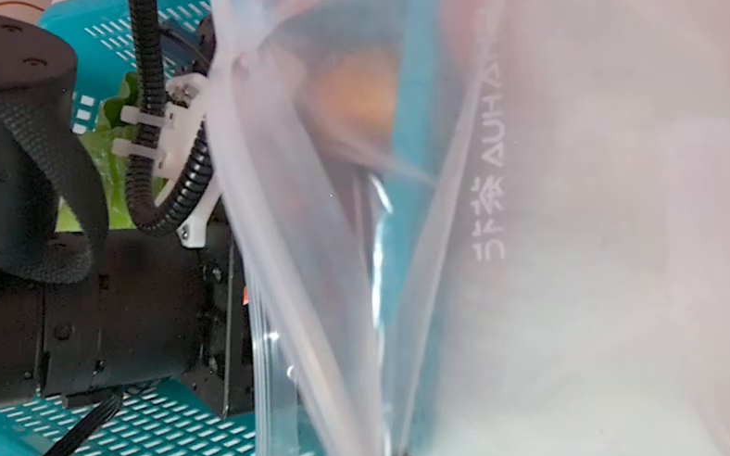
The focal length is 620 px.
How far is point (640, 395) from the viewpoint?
10.61 inches

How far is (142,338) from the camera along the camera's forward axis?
0.786 ft

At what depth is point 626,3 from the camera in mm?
297

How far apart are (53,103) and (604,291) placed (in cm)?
23.1

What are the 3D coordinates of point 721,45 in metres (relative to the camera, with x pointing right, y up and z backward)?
(0.161, 0.078, -0.269)

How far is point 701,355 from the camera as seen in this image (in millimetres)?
257

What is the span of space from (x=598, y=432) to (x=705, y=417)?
43mm

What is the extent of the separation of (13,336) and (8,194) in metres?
0.056

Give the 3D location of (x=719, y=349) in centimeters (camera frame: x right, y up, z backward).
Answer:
(14.3, -4.4, -25.4)

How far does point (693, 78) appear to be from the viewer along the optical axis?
10.79 inches

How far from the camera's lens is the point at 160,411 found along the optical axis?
1.217ft

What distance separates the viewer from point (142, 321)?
0.784ft

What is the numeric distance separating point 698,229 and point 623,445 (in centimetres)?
9.0

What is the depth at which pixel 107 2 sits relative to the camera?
1.335ft
